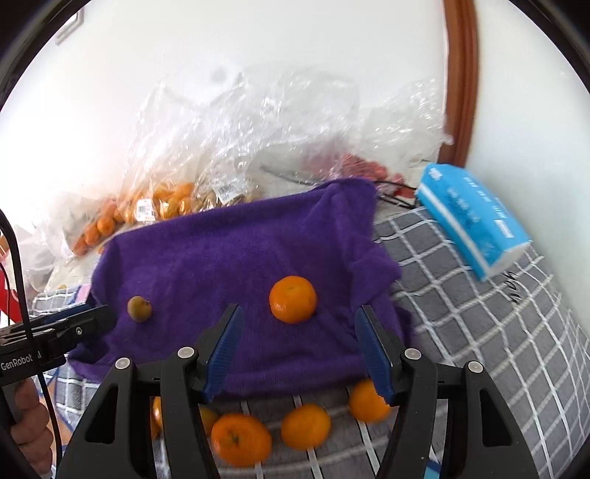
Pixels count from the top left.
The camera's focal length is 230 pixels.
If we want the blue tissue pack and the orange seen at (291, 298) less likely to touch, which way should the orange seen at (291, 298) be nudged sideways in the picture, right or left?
left
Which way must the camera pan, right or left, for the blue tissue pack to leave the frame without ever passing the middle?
left
